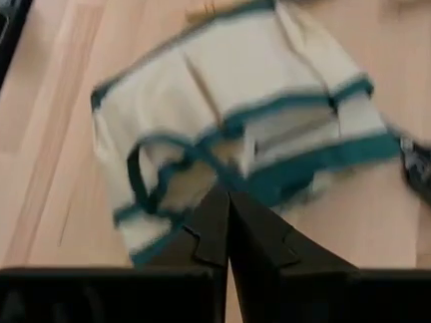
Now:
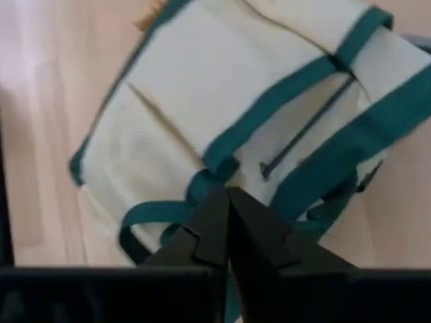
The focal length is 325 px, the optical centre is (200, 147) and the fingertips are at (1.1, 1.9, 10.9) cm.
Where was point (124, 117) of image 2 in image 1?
[166, 70]
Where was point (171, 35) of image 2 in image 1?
[225, 33]
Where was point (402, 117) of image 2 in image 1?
[356, 153]
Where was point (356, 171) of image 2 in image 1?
[313, 177]
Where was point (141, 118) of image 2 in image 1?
[181, 74]
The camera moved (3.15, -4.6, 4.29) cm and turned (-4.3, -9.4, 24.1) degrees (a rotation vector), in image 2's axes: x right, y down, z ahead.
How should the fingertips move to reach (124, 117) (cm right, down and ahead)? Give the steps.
In image 1: (166, 70)
Lens distortion: small
With the camera's turn undone = (166, 70) rotated by (4.3, 9.4, -24.1) degrees = (184, 55)
Shift in y = 55 - 117 = -62 px
Pixels from centre = 55 - 147 = -92 px
Depth = (focal length * move down - pixels from centre * move ahead) / shift = (325 * (-4.6) - (-92) * 4.29) / (-62) = (-1495 - (-394.68)) / (-62) = -1100.32 / (-62) = 17.7 cm
Right of the camera = (x - centre x) * depth / focal length = (124 - 200) * 17.7 / 325 = -4.1 cm
Down from the camera = (y - centre y) * depth / focal length = (117 - 147) * 17.7 / 325 = -1.6 cm
From the fingertips = (right, down, depth) - fingertips = (-4.1, -1.6, 17.7) - (1.1, 1.9, 10.9) = (-5.2, -3.5, 6.8) cm
Would the fingertips close on that exact spot? no
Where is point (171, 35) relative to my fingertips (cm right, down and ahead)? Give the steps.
In image 1: (225, 33)
Lens distortion: small
With the camera's turn undone = (225, 33) rotated by (4.3, 9.4, -24.1) degrees = (223, -8)
Shift in x = 223 - 171 = 52 px
Pixels from centre = 223 - 200 = 23 px
Depth = (focal length * move right - pixels from centre * move ahead) / shift = (325 * 3.15 - 23 * 4.29) / 52 = (1023.75 - 98.67) / 52 = 925.08 / 52 = 17.8 cm
Right of the camera = (x - centre x) * depth / focal length = (171 - 200) * 17.8 / 325 = -1.6 cm
Down from the camera = (y - centre y) * depth / focal length = (35 - 147) * 17.8 / 325 = -6.1 cm
From the fingertips = (right, down, depth) - fingertips = (-1.6, -6.1, 17.8) - (1.1, 1.9, 10.9) = (-2.7, -8.0, 6.9) cm
Would the fingertips close on that exact spot? no
